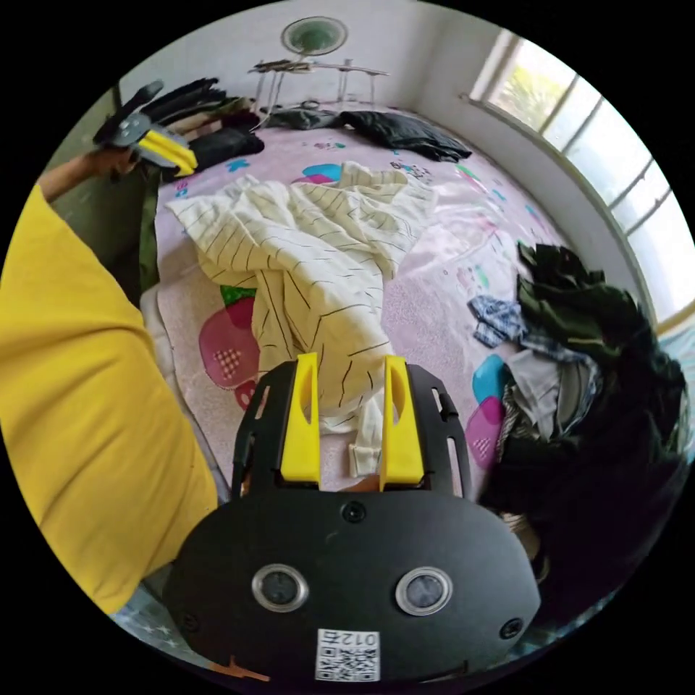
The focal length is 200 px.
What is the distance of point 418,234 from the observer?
345 millimetres

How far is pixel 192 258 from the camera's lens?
269 mm

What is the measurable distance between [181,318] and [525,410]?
1.931 feet

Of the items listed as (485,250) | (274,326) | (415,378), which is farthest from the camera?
(485,250)

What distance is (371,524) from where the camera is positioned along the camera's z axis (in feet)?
0.135

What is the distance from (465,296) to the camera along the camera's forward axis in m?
0.354

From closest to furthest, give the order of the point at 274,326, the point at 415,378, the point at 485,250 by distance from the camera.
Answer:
the point at 415,378
the point at 274,326
the point at 485,250

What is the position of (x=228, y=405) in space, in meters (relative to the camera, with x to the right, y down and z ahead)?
(-0.157, 0.065, 0.232)

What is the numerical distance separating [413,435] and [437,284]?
0.346 meters

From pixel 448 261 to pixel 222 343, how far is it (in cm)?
43.7

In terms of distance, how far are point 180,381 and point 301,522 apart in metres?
0.280

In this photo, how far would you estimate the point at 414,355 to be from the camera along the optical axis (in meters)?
0.301

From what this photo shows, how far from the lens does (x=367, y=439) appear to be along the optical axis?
237mm

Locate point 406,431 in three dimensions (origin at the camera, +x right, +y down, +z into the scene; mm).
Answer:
(22, 29, 73)

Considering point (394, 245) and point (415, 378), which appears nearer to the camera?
point (415, 378)

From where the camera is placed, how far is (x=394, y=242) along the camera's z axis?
0.294m

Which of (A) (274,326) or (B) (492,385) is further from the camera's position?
(B) (492,385)

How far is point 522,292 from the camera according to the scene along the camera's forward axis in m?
0.387

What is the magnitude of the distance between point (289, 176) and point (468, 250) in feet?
1.552

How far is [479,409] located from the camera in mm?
301

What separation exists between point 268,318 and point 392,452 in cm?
20.0

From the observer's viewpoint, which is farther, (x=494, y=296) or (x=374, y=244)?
(x=494, y=296)

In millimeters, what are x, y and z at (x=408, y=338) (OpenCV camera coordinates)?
(91, -26, 305)
